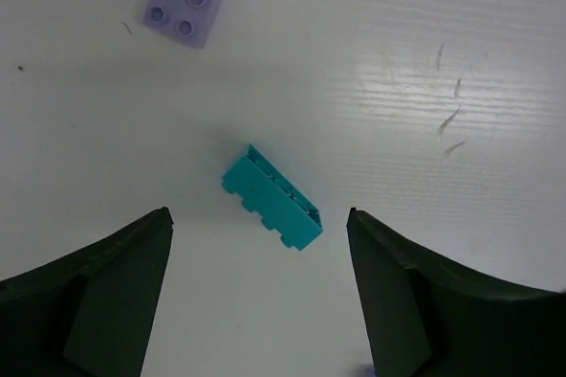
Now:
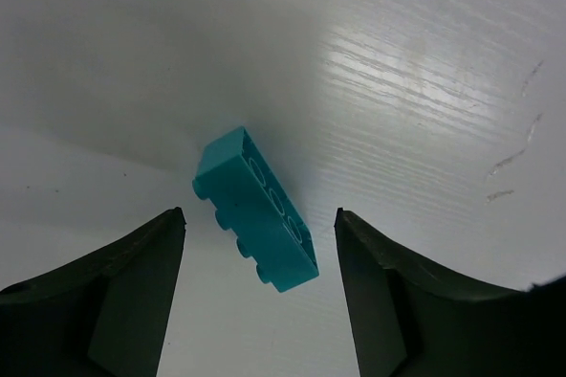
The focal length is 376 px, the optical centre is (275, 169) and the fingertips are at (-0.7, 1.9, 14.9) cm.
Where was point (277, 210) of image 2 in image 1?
[284, 193]
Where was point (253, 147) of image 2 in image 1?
[259, 155]
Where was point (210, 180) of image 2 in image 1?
[231, 178]
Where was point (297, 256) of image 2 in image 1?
[306, 221]
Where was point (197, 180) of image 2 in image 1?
[223, 178]
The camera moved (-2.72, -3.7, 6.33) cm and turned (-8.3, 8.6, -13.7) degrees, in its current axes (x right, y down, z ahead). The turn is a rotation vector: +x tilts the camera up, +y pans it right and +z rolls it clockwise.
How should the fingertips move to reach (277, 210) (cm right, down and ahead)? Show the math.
In image 1: (284, 193)
Lens distortion: small
Corrected for the turn = (284, 193) rotated by (8.3, -8.6, 13.7) degrees = (228, 133)
Parallax in y = 133 - 210 = -77 px
Pixels from centre = 133 - 169 = -36 px
Depth = (focal length · move down - pixels from centre · move ahead) / parallax = (376 · (-3.7) - (-36) · 6.33) / (-77) = (-1391.2 - (-227.88)) / (-77) = -1163.32 / (-77) = 15.1 cm
Right of the camera = (x - centre x) · depth / focal length = (277 - 275) · 15.1 / 376 = 0.1 cm
Down from the camera = (y - centre y) · depth / focal length = (210 - 169) · 15.1 / 376 = 1.6 cm
From the fingertips = (right, down, depth) - fingertips = (0.1, 1.6, 15.1) - (-0.7, 1.9, 14.9) = (0.8, -0.3, 0.2) cm
Between the fingers? yes
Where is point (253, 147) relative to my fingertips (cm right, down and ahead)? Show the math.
In image 1: (259, 155)
Lens distortion: small
Corrected for the turn = (259, 155) rotated by (8.3, -8.6, 13.7) degrees = (212, 89)
Parallax in y = 89 - 147 = -58 px
Pixels from centre = 89 - 169 = -80 px
Depth = (focal length · move down - pixels from centre · move ahead) / parallax = (376 · (-3.7) - (-80) · 6.33) / (-58) = (-1391.2 - (-506.4)) / (-58) = -884.8 / (-58) = 15.3 cm
Right of the camera = (x - centre x) · depth / focal length = (253 - 275) · 15.3 / 376 = -0.9 cm
Down from the camera = (y - centre y) · depth / focal length = (147 - 169) · 15.3 / 376 = -0.9 cm
From the fingertips = (right, down, depth) - fingertips = (-0.9, -0.9, 15.3) - (-0.7, 1.9, 14.9) = (-0.2, -2.8, 0.4) cm
Between the fingers? no
